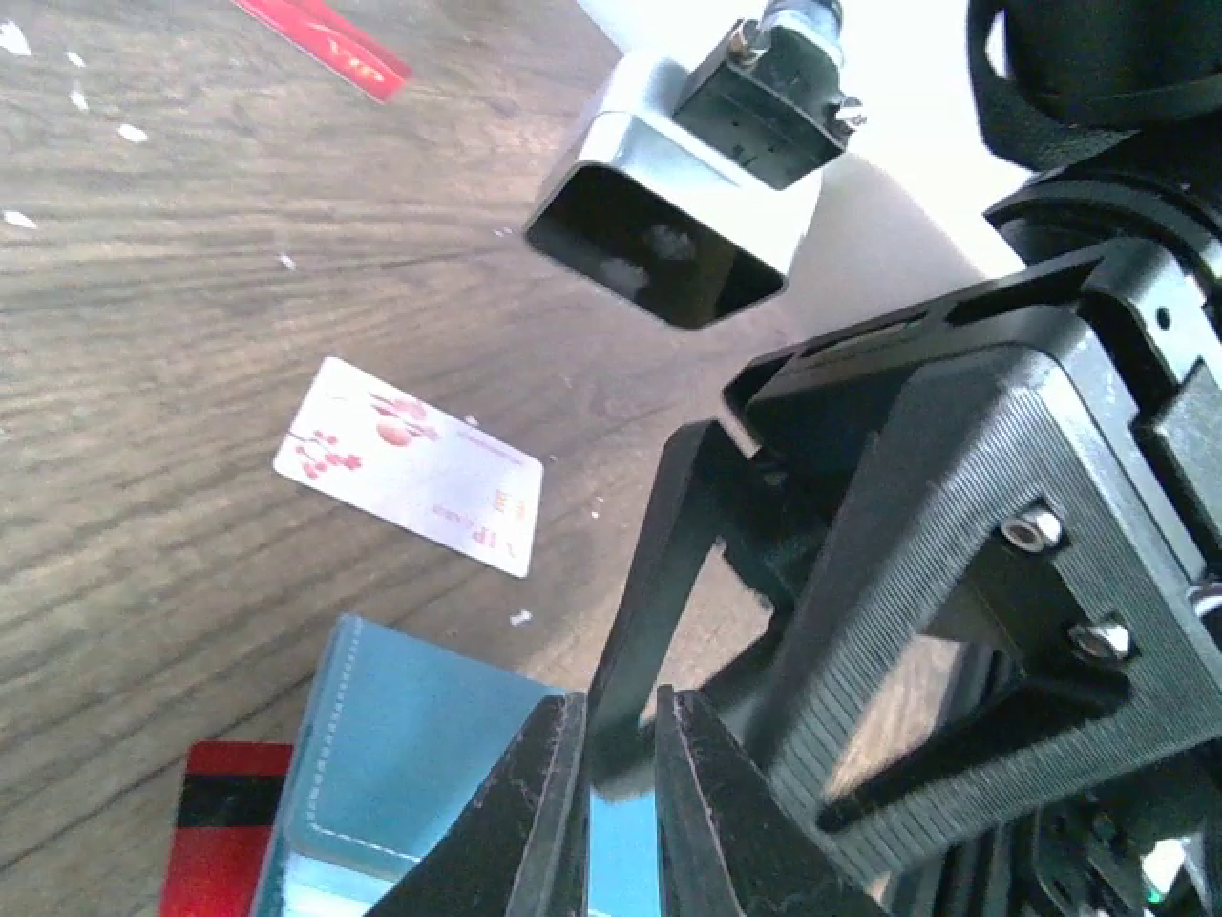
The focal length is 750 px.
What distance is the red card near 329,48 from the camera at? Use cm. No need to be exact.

37 centimetres

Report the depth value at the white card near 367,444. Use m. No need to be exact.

0.24 metres

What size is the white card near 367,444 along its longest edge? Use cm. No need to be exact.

9 centimetres

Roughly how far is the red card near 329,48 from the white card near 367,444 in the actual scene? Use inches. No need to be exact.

10 inches

